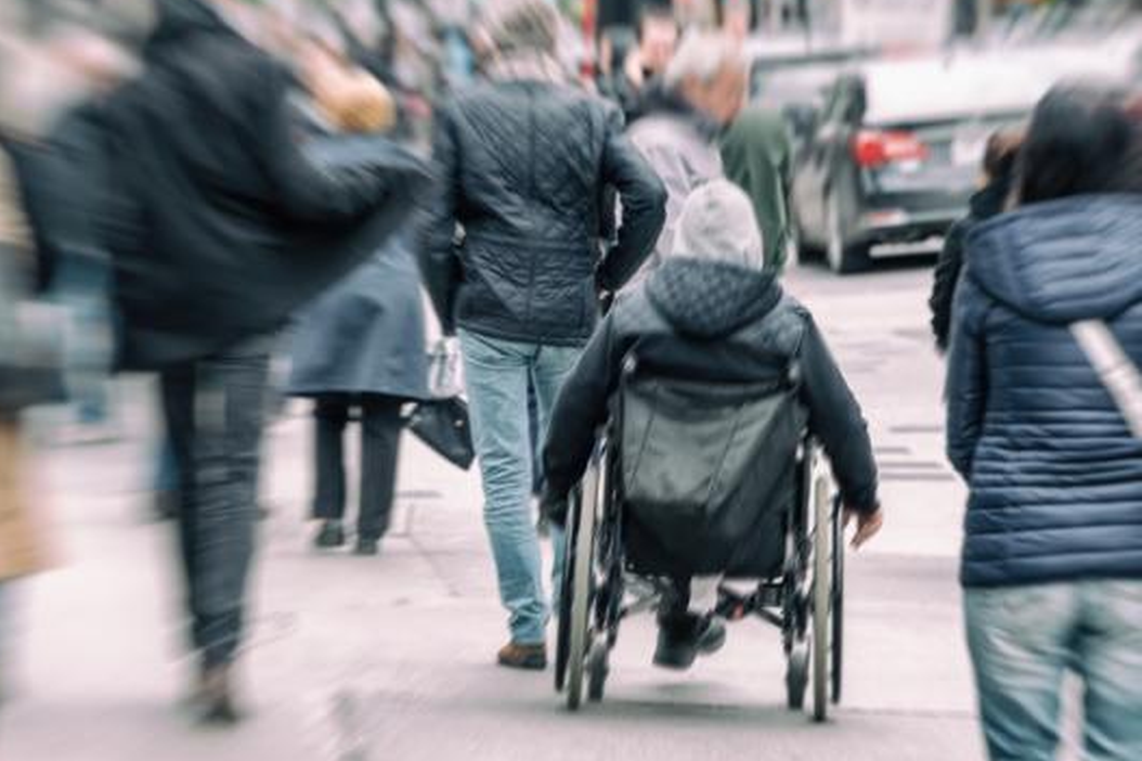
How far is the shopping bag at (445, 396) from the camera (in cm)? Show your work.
Edges: (443, 338), (464, 470)
Real size ≈ 42.8 cm
Size in pixels = sqrt((464 - 443)^2 + (470 - 338)^2) = 134 px
Focal length ≈ 8260 px
Depth = focal length * real size / size in pixels = 8260 * 42.8 / 134 = 2638.3 cm
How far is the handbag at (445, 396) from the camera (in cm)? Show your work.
Edges: (444, 338), (464, 471)
Real size ≈ 43.0 cm
Size in pixels = sqrt((464 - 444)^2 + (471 - 338)^2) = 134 px
Depth = focal length * real size / size in pixels = 8260 * 43.0 / 134 = 2650.6 cm
